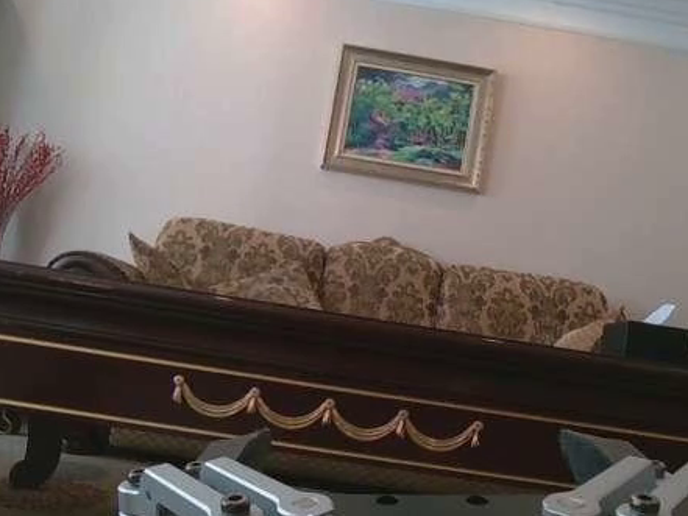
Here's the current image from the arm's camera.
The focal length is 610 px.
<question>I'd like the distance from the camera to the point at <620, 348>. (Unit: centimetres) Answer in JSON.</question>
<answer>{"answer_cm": 105.7}</answer>
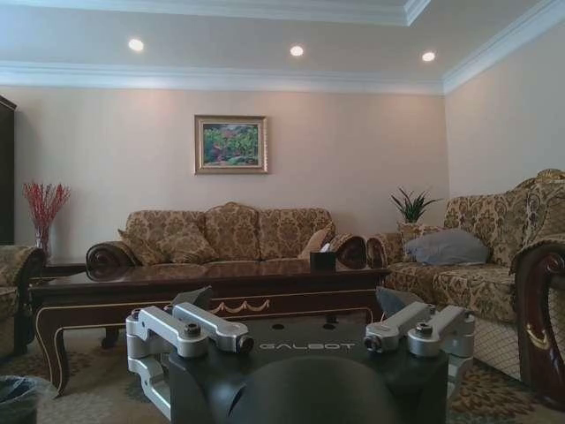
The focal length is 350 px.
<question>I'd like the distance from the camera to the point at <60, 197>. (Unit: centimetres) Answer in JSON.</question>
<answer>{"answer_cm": 338.7}</answer>
